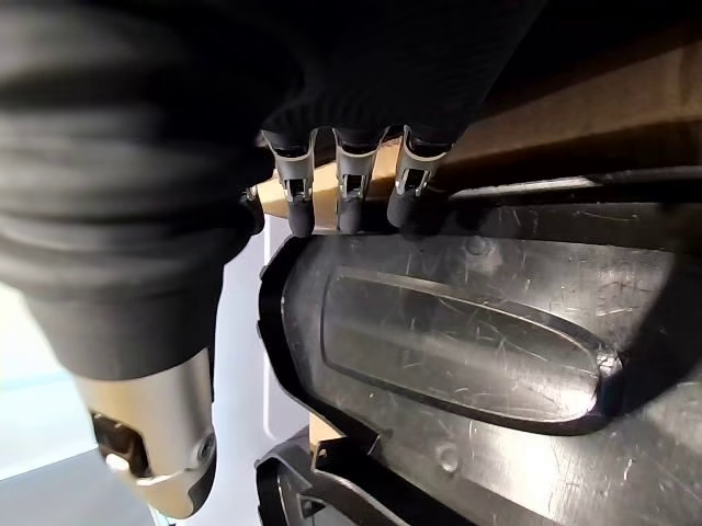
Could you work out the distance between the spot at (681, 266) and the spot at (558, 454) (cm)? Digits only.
8
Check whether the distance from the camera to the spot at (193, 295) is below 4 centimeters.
no
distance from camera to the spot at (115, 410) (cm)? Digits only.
7
